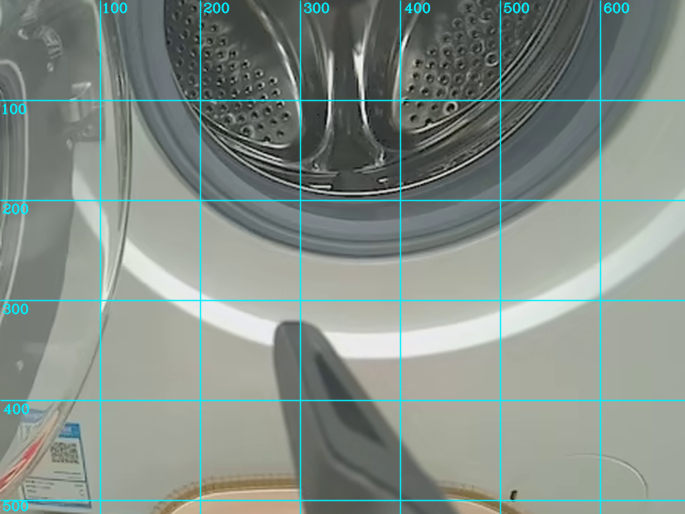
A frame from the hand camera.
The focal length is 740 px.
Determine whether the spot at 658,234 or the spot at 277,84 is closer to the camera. The spot at 658,234.
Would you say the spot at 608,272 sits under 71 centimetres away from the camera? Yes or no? Yes.
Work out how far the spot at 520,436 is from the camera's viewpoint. 59.5 centimetres.
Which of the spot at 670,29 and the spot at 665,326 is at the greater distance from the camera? The spot at 665,326.
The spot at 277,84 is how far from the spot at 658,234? 43.3 centimetres.
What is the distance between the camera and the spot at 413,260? 54.0 centimetres.
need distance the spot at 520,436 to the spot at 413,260 16.0 centimetres.
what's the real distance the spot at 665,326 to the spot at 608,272 5.5 centimetres.
